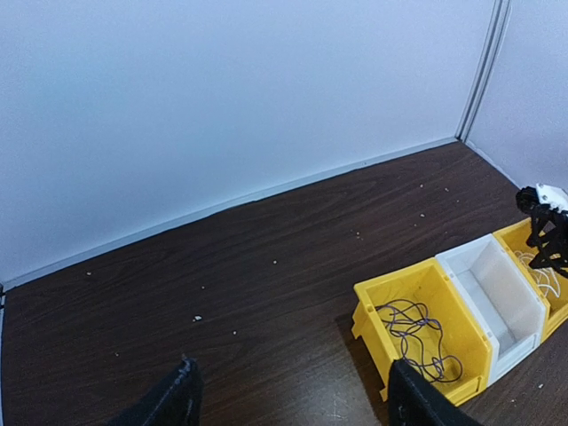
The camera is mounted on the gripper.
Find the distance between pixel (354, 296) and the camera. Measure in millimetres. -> Roughly 400 mm from the viewpoint.
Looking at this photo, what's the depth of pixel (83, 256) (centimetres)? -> 43.1 cm.
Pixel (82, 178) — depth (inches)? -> Its depth is about 14.6 in.
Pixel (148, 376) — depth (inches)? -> 12.2 in from the camera.
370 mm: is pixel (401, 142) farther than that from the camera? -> yes
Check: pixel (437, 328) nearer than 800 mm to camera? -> yes
